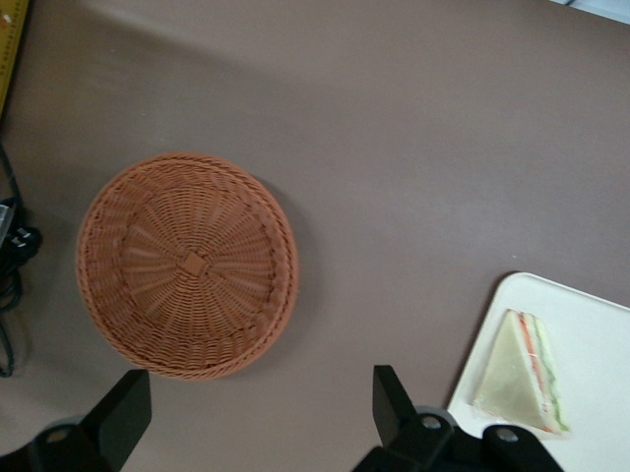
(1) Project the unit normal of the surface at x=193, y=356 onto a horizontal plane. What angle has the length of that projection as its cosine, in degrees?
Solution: 45 degrees.
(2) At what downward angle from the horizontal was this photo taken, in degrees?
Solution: 84 degrees.
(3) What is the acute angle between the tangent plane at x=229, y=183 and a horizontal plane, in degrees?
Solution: 59 degrees.
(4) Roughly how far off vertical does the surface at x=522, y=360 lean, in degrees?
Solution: 89 degrees.
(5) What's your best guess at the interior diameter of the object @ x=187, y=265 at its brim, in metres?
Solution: 0.28 m.
